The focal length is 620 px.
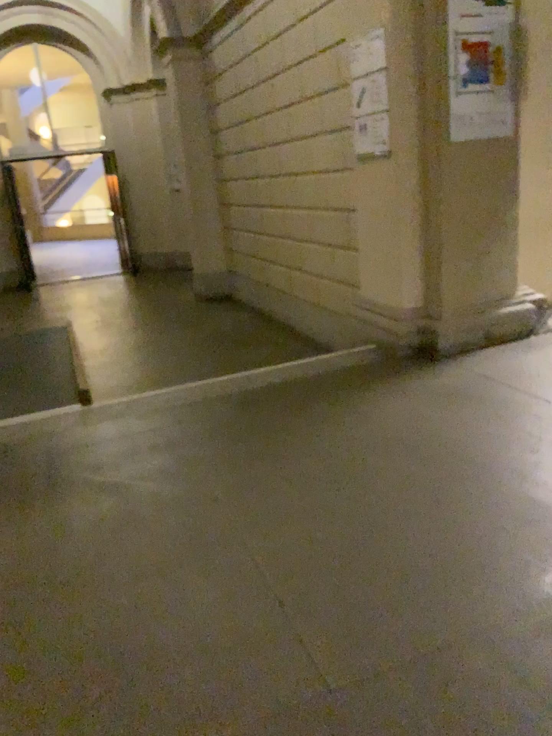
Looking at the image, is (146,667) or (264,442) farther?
(264,442)

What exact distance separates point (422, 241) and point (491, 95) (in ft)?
2.85

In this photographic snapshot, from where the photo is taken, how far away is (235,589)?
1.79m

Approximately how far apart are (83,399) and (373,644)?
270 centimetres

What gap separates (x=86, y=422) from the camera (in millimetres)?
3148

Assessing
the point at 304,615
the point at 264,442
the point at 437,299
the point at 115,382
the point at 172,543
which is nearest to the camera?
the point at 304,615

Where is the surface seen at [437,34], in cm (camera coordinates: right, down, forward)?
(88, -177, 336)

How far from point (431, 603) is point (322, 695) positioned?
0.42m

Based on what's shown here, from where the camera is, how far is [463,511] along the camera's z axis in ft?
6.76

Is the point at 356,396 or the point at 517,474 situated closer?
the point at 517,474

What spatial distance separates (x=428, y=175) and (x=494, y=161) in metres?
0.39

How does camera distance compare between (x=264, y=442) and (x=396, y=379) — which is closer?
(x=264, y=442)

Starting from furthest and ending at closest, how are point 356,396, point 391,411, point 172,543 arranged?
point 356,396, point 391,411, point 172,543

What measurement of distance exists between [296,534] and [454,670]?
0.70 m

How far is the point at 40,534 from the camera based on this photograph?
2193mm

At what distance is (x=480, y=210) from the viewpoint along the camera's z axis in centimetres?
361

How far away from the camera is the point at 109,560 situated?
2.00 m

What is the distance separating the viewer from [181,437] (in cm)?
289

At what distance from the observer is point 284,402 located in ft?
10.4

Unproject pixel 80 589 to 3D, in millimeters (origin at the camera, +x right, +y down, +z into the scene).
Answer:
(-588, 695, 1871)

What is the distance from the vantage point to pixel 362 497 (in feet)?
7.26

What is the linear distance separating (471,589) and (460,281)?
2.33m

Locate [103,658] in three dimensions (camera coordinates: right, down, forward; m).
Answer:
(-0.44, 0.77, 1.59)
